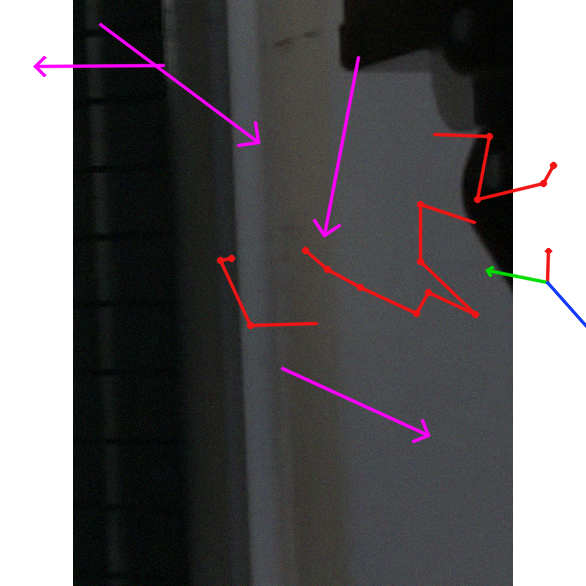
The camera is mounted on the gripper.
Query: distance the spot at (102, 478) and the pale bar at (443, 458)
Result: 13.2cm
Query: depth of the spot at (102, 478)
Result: 50.5cm
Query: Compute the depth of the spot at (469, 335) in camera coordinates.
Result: 45.2cm
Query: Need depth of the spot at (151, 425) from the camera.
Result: 49.4cm
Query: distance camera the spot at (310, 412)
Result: 47.7cm
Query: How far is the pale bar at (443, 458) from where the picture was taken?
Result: 45.8cm
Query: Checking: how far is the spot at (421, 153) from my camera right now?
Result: 45.5cm
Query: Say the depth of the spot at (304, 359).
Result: 47.7cm
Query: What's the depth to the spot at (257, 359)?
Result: 41.6cm
